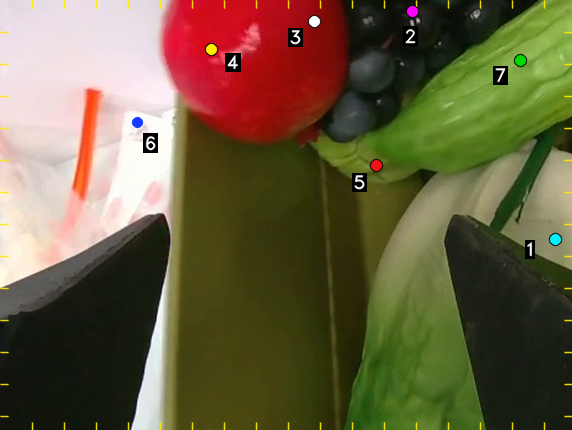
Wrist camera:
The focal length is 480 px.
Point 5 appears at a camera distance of 21.5 centimetres.
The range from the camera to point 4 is 15.6 centimetres.
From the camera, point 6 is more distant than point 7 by 21.9 centimetres.
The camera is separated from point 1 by 18.8 centimetres.
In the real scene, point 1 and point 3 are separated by 12.8 centimetres, point to point.
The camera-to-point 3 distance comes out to 15.9 centimetres.
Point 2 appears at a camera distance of 17.7 centimetres.
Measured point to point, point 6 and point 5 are 24.3 centimetres apart.
